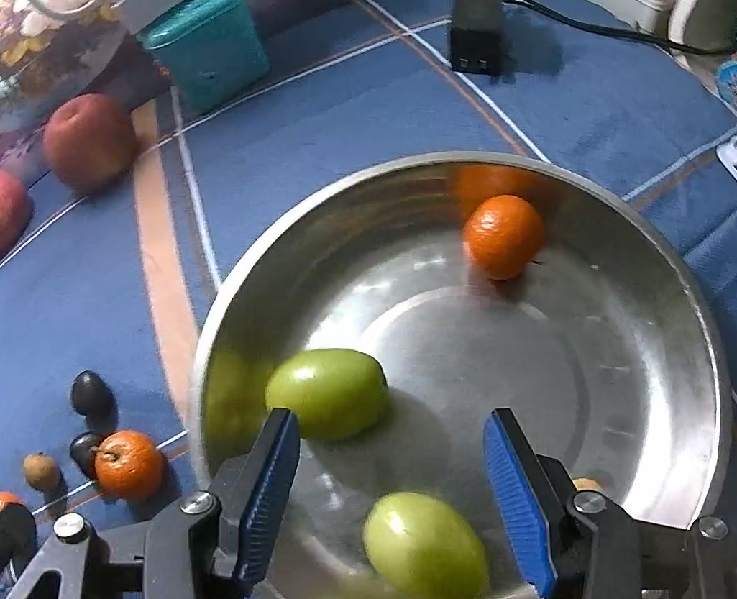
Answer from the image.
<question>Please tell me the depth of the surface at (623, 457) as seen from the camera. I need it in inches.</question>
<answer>around 6.5 inches</answer>
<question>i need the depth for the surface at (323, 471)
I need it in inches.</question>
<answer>around 7.5 inches</answer>
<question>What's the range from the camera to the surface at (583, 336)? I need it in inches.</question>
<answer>around 7.6 inches</answer>
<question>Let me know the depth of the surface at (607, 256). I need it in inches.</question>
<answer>around 7.6 inches</answer>
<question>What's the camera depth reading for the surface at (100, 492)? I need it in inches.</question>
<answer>around 7.9 inches</answer>
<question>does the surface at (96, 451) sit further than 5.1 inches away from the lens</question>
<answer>yes</answer>
